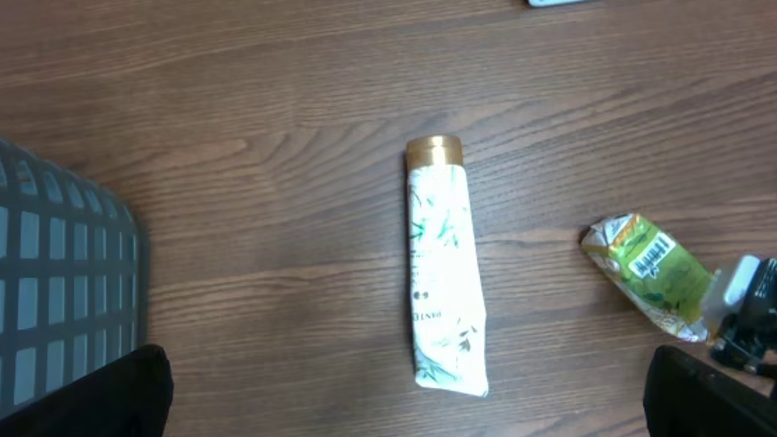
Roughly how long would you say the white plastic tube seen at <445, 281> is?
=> 7.9 inches.
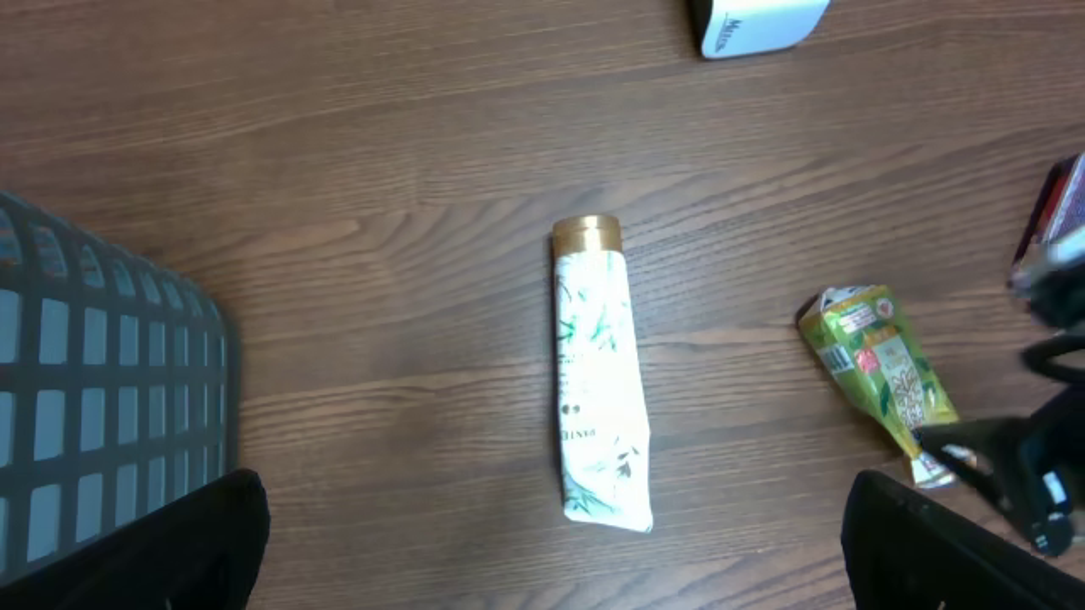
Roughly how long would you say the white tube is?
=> 7.9 inches.
